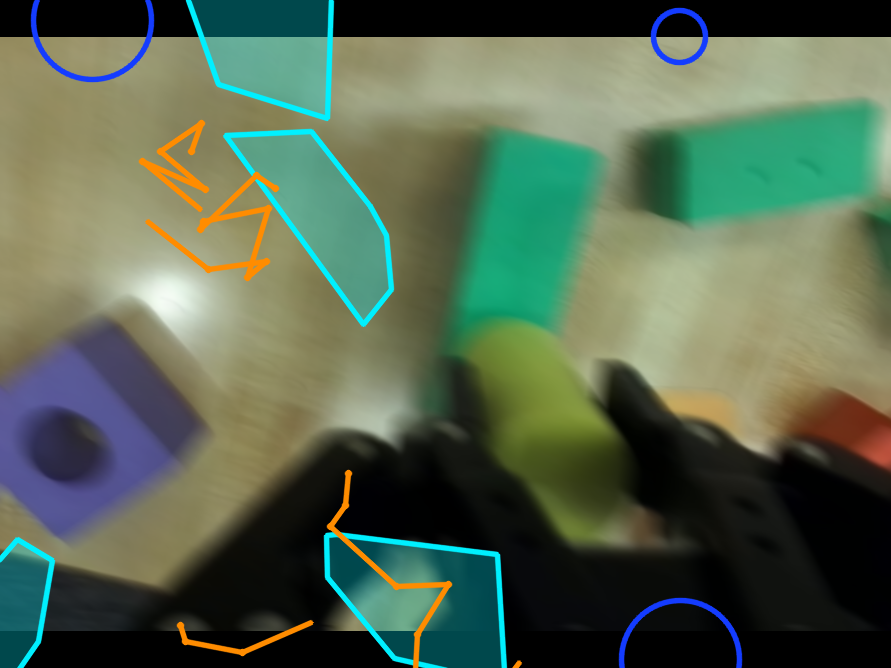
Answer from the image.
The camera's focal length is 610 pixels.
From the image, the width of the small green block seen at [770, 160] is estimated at 0.038 metres.
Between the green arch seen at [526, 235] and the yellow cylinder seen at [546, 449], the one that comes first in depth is the yellow cylinder.
